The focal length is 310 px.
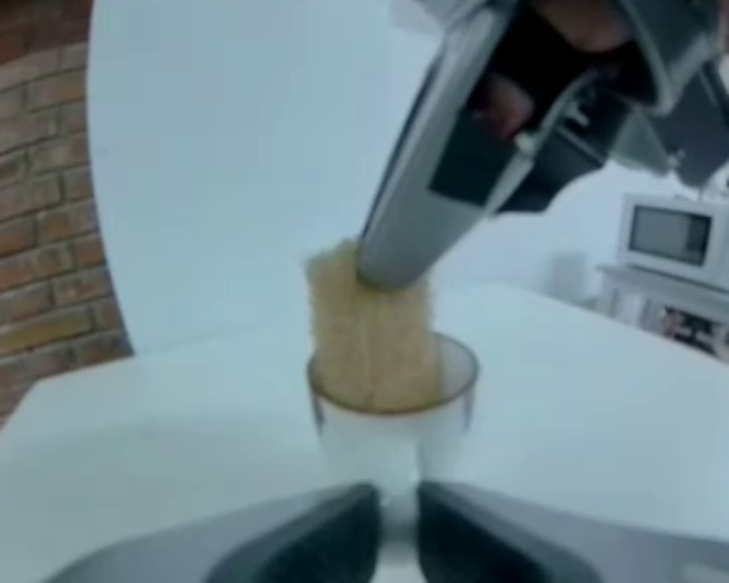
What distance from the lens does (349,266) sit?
0.434 feet

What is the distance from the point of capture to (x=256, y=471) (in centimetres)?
19.8

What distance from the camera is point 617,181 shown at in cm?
110.5

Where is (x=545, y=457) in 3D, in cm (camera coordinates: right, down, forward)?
(13.6, 12.3, 18.8)

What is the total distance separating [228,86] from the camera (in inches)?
14.27

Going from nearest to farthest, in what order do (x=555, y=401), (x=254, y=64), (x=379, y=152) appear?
(x=555, y=401), (x=254, y=64), (x=379, y=152)

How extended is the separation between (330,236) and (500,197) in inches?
15.76

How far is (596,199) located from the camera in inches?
41.24

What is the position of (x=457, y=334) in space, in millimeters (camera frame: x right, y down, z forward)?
(124, 56, 396)

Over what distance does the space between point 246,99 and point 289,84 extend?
63 millimetres

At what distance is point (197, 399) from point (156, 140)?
0.32 meters

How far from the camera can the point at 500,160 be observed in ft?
0.28

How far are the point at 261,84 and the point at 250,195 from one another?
0.501 feet

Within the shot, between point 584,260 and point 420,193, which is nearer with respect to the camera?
point 420,193

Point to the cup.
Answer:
(394, 420)

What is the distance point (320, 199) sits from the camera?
0.46m

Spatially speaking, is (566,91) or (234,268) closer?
(566,91)

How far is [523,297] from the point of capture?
52.6cm
